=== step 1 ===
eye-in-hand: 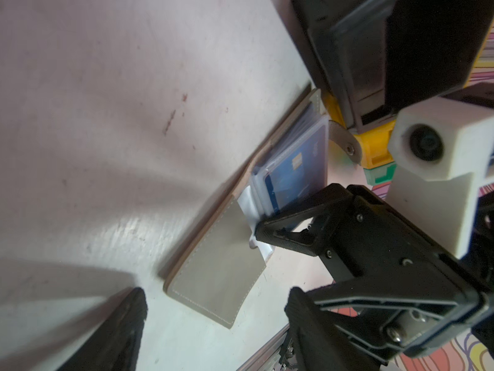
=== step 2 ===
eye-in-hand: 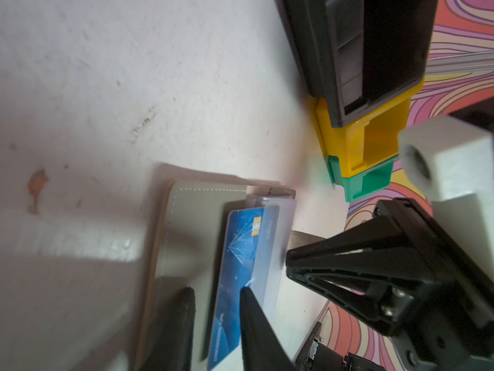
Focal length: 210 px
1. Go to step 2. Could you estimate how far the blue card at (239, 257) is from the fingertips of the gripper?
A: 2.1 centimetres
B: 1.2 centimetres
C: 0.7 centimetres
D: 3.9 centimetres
D
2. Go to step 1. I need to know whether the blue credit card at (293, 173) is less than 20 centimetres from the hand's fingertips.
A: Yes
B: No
A
